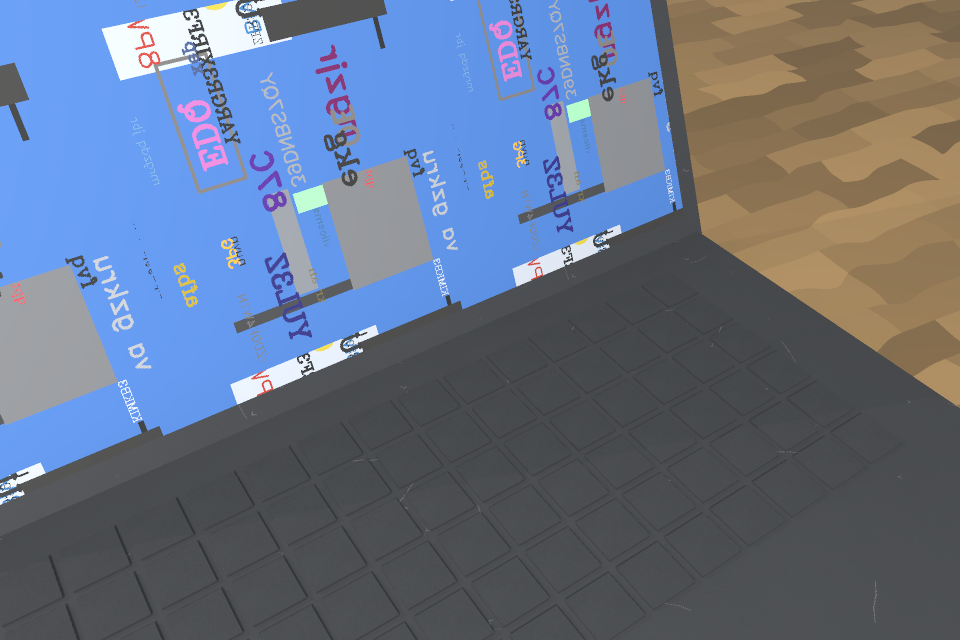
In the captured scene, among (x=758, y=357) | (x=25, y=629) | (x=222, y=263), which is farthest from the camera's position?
(x=758, y=357)

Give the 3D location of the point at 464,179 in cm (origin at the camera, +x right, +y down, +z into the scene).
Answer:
(-0.6, -5.2, 31.9)

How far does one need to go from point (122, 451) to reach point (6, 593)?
5.0cm

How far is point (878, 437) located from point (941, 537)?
3.9cm

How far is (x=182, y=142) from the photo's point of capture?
26.6 cm

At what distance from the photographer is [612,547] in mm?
258

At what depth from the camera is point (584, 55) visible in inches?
13.22

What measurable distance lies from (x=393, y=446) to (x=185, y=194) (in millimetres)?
104

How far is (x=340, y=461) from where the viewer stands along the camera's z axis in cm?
28.2

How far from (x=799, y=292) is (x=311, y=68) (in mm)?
222

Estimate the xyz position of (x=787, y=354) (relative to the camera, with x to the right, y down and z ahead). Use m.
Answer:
(0.114, 0.013, 0.323)

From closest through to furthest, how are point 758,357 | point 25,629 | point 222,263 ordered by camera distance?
1. point 25,629
2. point 222,263
3. point 758,357

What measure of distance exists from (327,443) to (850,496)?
0.553 feet

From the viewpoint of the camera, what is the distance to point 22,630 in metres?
0.24

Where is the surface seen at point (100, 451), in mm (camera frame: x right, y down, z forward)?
(-118, 41, 270)

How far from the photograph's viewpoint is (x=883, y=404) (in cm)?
30.4

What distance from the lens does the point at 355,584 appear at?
0.813 ft

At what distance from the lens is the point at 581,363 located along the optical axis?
317 mm

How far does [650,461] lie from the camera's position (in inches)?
11.19

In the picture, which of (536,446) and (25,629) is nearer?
(25,629)

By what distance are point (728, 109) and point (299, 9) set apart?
0.30m
